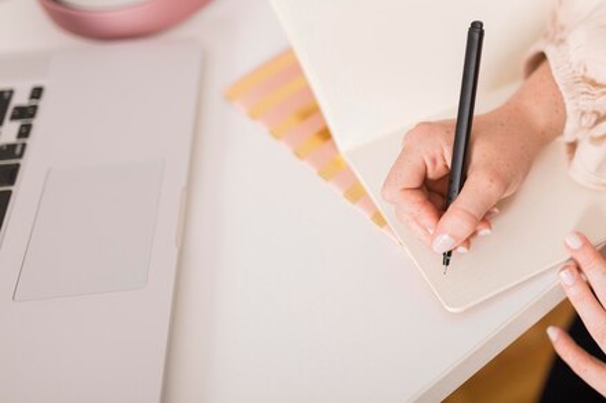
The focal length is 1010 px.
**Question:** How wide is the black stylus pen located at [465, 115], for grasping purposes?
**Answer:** 0.7 centimeters

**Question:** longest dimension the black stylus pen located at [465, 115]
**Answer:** 13.5 centimeters

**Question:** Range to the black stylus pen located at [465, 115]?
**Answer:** 54.6 centimeters

